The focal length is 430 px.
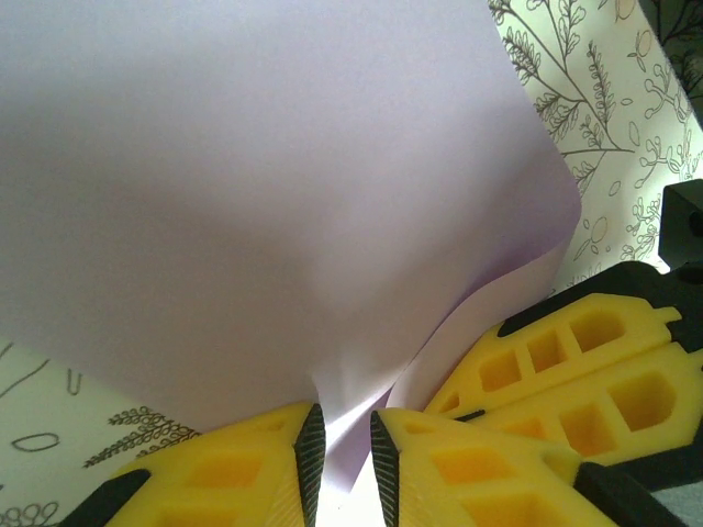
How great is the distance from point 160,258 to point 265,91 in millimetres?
31

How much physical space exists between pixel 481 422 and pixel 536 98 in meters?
0.08

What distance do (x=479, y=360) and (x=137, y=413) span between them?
78mm

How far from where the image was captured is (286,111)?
0.07m

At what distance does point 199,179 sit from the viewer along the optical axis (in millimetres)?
66

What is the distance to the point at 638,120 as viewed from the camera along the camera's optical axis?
13.2 centimetres

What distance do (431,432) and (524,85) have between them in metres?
0.08

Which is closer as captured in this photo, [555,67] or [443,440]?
[443,440]

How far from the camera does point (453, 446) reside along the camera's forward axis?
0.07 m

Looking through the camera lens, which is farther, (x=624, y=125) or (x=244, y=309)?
(x=624, y=125)

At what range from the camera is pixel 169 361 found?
7.2 centimetres

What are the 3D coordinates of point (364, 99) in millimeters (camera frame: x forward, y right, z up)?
(77, 2, 30)

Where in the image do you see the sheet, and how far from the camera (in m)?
(275,187), 0.073 m

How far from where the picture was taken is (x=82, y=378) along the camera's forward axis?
6.5 centimetres

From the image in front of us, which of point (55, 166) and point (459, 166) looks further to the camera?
point (459, 166)

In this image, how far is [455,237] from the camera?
0.333 ft

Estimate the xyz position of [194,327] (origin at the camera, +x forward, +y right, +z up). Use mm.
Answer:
(72, -27, -11)

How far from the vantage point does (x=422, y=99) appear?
0.08 meters
